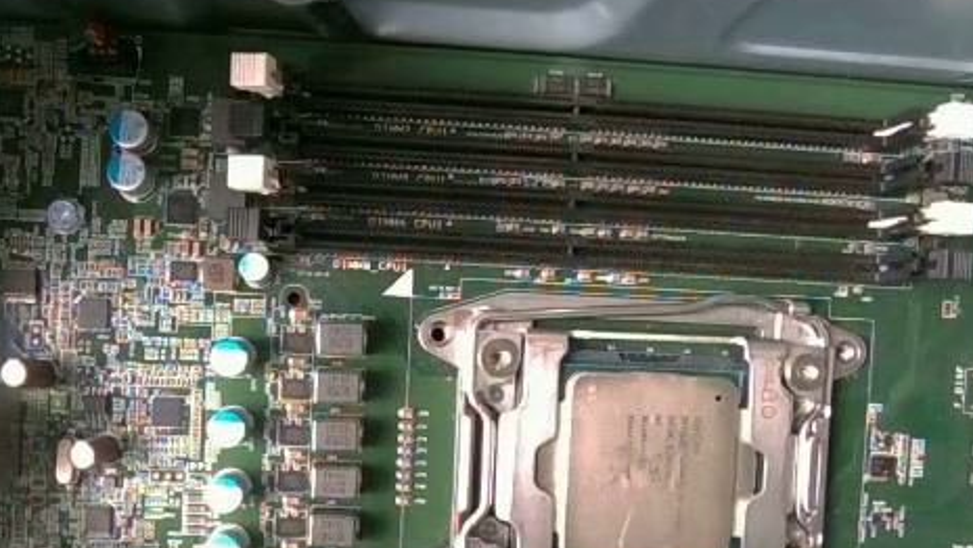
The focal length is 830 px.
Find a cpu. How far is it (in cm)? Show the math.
Pixel: (647, 486)
Opposite edges: (555, 469), (737, 469)
Apparent span = 737 - 555 = 182 px
True span ≈ 4.1 cm
Depth = focal length · true span / apparent span = 830 · 4.1 / 182 = 18.7 cm
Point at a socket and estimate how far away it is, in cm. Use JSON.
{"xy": [484, 475], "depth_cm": 18.4}
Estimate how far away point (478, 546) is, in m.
0.184
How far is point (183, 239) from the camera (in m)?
0.183
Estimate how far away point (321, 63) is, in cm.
18.3
